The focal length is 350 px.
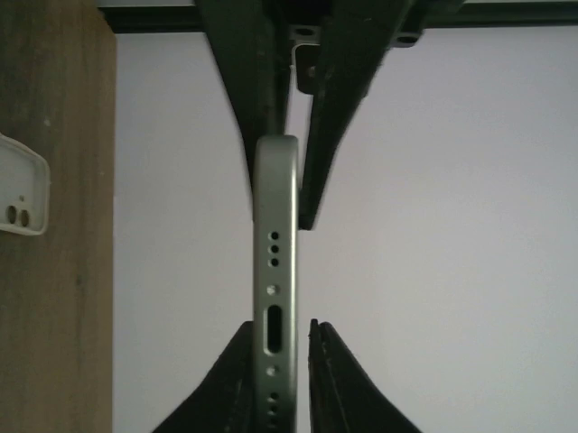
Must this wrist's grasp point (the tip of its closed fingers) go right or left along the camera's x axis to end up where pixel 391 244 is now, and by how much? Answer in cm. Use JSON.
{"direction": "right", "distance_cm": 16.5}

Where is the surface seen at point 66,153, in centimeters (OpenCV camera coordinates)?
(-25.1, -7.1, 39.7)

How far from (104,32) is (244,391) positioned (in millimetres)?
602

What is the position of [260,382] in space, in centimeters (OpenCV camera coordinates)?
(-0.5, 3.4, 7.0)

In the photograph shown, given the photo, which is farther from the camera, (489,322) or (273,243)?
(489,322)

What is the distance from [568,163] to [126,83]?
766 mm

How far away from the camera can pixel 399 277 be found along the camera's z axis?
55.7 centimetres

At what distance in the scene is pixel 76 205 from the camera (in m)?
0.41

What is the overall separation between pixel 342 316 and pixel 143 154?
40.9cm

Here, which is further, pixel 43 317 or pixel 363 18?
pixel 43 317

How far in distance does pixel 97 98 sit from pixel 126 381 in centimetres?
40.8

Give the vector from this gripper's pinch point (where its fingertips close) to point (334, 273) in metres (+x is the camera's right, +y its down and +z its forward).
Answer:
(0.073, 0.056, 0.458)

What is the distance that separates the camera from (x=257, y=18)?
0.299ft

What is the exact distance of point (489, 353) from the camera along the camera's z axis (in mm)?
546

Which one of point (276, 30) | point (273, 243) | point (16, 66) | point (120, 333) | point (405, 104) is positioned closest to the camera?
point (273, 243)

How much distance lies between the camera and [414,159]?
58.8 centimetres

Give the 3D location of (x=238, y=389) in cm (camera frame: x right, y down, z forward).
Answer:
(-0.8, 3.0, 6.1)

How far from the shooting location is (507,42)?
2.074 ft

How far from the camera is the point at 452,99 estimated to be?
609 mm

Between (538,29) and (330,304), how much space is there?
62.8 cm

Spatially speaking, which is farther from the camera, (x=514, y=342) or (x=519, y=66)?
(x=519, y=66)

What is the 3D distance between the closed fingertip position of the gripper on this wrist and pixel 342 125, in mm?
63

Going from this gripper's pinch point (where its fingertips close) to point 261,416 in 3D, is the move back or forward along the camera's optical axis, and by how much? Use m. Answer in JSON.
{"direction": "back", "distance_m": 0.025}

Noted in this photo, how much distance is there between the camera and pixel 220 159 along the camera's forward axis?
57.4cm

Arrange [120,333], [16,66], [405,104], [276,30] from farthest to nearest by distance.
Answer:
[405,104] → [120,333] → [16,66] → [276,30]

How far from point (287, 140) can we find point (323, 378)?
1.90 inches

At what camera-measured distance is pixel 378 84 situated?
0.61 meters
